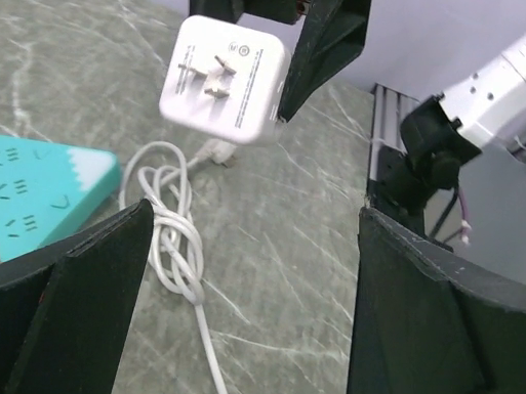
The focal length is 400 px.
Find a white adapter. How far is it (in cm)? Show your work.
Pixel: (227, 72)
Edges: (214, 136), (244, 27)
Apparent size = √((244 - 214)² + (136 - 27)²) = 113 px
Physical size ≈ 5.5 cm
Depth = focal length × physical size / apparent size = 400 × 5.5 / 113 = 19.5 cm
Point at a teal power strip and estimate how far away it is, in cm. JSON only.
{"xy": [44, 186], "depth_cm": 36.7}
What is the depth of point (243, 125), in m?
0.196
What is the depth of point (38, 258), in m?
0.091
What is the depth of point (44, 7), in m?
0.618
